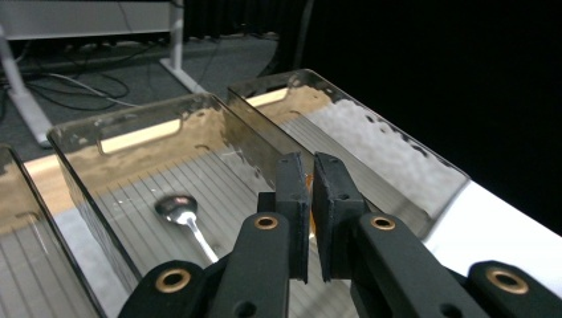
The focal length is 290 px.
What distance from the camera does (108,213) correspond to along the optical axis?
0.870ft

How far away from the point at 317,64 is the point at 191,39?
1.585 metres

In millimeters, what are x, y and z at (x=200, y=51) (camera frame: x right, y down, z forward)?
(-568, -775, 2063)

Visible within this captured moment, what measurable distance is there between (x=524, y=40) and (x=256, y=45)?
210.8 centimetres

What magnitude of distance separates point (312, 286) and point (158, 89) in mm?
1585

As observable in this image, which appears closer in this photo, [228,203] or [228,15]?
[228,203]

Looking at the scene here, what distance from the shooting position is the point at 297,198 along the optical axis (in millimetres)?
80

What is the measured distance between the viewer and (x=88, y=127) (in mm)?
246

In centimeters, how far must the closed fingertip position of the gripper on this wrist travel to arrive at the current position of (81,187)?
16.7

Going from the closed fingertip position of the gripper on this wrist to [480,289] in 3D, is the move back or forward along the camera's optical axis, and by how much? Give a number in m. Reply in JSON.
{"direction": "back", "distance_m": 0.058}

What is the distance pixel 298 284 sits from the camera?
259 millimetres

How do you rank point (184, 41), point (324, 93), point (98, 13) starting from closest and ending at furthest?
point (324, 93), point (98, 13), point (184, 41)

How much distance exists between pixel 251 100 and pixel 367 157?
0.603 ft

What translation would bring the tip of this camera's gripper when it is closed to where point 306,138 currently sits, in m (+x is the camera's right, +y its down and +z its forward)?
(0.030, -0.037, 0.323)

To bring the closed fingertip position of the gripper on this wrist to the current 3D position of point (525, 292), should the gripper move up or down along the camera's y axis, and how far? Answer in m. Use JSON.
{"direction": "down", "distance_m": 0.018}

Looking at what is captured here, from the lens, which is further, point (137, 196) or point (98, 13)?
point (98, 13)

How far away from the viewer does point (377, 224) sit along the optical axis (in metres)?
0.072

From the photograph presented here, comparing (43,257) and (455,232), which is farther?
(455,232)

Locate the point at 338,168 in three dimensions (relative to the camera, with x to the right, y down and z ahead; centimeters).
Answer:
(2.0, 0.4, 9.6)

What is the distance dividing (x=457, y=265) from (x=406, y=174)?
0.395 feet

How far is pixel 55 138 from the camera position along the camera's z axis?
0.230 meters

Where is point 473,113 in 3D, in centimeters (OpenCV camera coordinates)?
(38.9, -9.1, 57.0)

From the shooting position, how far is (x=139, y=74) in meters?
1.652

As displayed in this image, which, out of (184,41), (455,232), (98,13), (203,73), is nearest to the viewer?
(455,232)

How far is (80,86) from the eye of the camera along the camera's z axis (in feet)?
4.711

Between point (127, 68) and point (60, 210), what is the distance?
1.670 m

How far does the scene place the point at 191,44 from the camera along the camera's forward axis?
211.5cm
